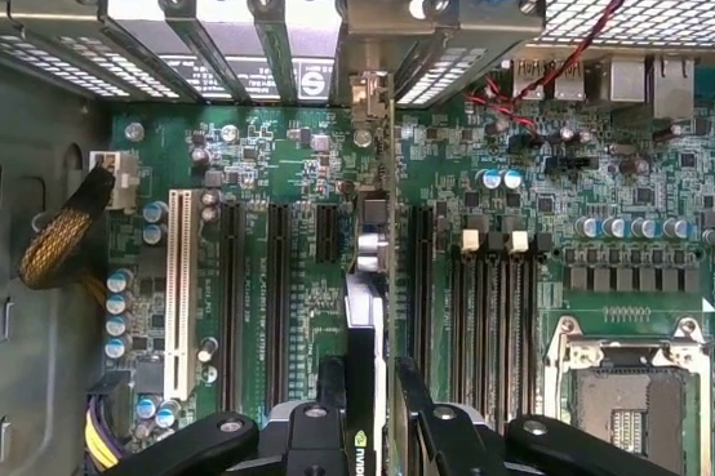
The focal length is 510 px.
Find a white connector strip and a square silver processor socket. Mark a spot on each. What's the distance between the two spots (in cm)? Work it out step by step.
White connector strip: at (183, 293), depth: about 21.0 cm
Square silver processor socket: at (620, 391), depth: about 22.4 cm
Gap in the image plane: about 19.6 cm
Depth gap = 22.4 - 21.0 = 1.4 cm
Distance = sqrt(gap in the image plane^2 + depth gap^2) = sqrt(19.6^2 + 1.4^2) = 19.6 cm
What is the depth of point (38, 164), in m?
0.18
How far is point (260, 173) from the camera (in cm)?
22.5
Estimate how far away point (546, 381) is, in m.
0.22
